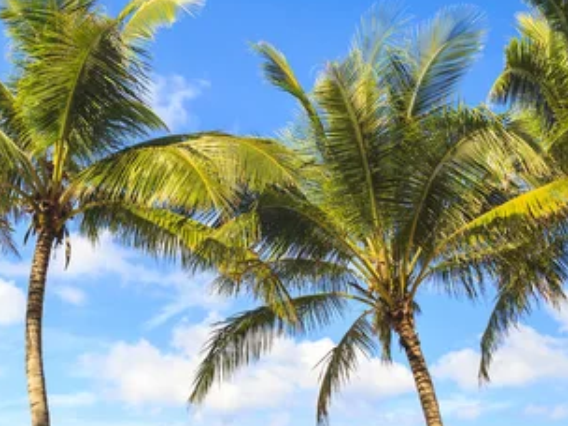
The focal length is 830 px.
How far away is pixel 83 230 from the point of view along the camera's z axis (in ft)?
36.1

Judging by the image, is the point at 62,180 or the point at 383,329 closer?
the point at 62,180

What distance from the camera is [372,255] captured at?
1227 cm

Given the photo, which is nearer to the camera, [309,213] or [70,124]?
[70,124]

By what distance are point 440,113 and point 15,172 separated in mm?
6043

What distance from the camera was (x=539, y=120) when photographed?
14756 mm

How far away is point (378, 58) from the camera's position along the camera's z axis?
12.2m

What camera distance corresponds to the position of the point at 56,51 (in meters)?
9.87

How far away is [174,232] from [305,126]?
2851 millimetres

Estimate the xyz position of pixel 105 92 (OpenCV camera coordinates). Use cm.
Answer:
(-225, -153, 1027)

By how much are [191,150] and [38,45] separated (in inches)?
92.2

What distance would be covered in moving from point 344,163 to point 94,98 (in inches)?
148

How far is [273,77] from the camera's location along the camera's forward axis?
12092mm

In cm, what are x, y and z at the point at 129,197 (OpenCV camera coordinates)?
(-196, -20, 1038)

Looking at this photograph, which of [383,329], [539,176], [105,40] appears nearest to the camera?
[105,40]

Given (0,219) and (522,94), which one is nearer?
(0,219)

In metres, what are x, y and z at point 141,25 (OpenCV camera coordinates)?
(-1.89, -2.49, 10.83)

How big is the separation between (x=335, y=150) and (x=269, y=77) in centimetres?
143

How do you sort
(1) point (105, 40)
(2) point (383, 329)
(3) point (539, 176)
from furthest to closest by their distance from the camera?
(2) point (383, 329), (3) point (539, 176), (1) point (105, 40)

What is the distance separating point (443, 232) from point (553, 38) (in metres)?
4.73

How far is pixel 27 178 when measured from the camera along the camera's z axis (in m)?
10.1

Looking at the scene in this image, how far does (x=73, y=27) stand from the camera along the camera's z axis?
969 centimetres

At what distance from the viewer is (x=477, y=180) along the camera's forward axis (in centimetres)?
1152
